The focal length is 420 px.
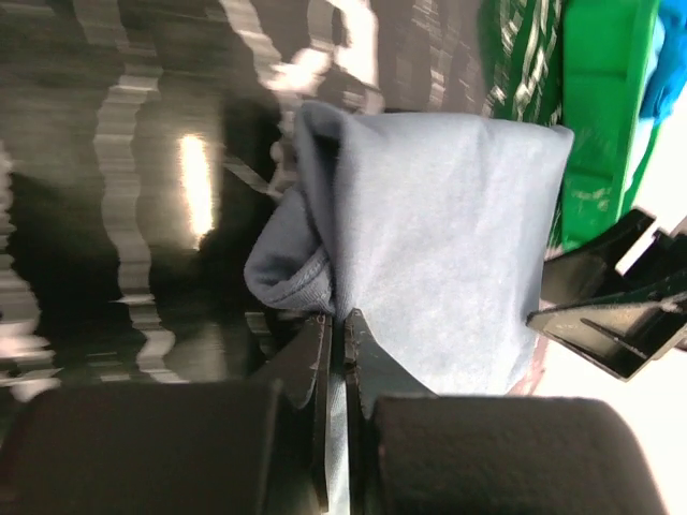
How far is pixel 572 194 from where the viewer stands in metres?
0.469

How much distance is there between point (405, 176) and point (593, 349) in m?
0.251

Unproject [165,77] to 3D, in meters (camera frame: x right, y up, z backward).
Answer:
(-0.044, 0.045, -0.102)

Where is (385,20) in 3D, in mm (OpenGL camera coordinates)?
(16, 93, -161)

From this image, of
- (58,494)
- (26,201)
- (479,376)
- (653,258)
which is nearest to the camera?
(58,494)

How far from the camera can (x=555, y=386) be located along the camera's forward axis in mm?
858

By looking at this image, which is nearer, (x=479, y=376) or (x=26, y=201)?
(x=26, y=201)

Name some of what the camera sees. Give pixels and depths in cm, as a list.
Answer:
- tray (601, 97): 34.8 cm
- grey cloth (440, 236): 17.3 cm

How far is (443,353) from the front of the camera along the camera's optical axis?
212 mm

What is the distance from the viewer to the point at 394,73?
0.174 meters

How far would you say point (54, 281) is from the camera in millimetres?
95

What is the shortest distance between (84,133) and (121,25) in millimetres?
25

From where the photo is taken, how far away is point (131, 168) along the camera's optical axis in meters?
0.102

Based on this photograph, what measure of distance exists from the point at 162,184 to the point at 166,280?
2.7 centimetres

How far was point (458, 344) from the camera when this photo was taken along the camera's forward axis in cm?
22.2

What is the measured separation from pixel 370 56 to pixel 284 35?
4.5 centimetres

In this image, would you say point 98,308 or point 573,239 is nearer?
point 98,308

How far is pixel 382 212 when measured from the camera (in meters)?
0.137
